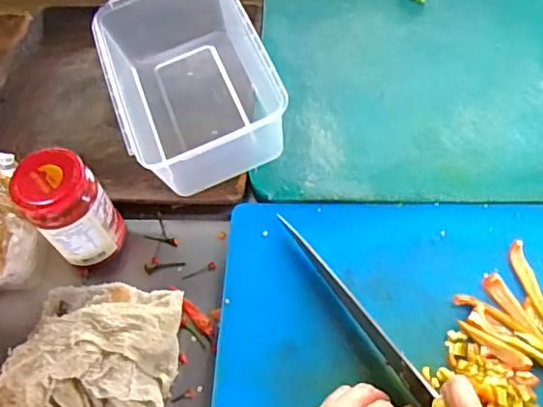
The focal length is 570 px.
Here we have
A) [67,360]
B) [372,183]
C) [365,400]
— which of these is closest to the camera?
[365,400]

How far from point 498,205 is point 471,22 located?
253 millimetres

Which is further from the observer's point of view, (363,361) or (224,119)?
(224,119)

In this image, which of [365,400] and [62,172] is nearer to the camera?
[365,400]

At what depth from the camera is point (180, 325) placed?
542 millimetres

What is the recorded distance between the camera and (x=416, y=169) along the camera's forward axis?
23.20 inches

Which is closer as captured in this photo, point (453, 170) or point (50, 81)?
point (453, 170)

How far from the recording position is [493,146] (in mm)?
594

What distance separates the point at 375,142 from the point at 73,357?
1.198 ft

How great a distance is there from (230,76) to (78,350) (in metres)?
0.354

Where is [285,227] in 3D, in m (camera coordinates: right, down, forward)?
(0.014, 0.024, 0.564)

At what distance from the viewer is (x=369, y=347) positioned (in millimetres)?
500

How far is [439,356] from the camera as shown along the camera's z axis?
0.489 metres

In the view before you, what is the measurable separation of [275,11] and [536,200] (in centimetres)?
38.5

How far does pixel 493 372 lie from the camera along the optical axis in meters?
0.469

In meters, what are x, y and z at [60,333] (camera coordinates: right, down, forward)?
(-0.183, 0.113, 0.498)

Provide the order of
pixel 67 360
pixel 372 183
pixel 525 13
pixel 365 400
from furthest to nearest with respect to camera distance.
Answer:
1. pixel 525 13
2. pixel 372 183
3. pixel 67 360
4. pixel 365 400

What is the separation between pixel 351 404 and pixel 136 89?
17.76 inches

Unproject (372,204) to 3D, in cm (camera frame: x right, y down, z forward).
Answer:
(10.3, 0.1, 57.6)

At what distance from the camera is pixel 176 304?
0.537 meters

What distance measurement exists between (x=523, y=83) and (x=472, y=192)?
15.9 cm

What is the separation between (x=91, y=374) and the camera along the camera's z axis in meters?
0.492

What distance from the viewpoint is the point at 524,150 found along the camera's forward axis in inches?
23.05
